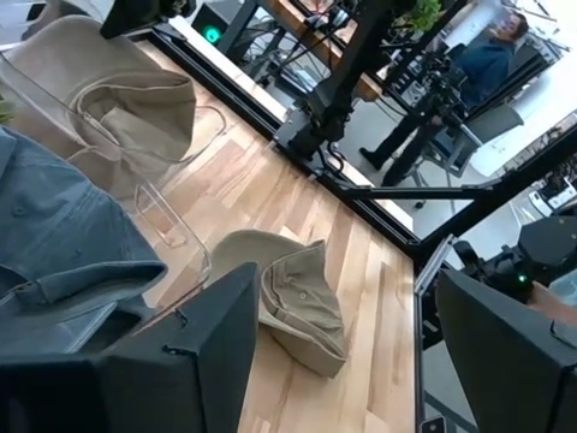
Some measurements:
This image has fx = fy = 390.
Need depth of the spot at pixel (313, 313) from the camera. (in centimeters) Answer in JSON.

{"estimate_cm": 56.6}

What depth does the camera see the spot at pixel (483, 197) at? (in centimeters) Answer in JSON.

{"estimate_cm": 77.8}

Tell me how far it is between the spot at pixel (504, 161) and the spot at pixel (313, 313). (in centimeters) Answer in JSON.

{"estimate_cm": 395.9}

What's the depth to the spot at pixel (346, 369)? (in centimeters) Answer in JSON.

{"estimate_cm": 55.5}

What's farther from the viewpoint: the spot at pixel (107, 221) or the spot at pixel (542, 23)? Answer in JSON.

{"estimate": "spot at pixel (542, 23)"}

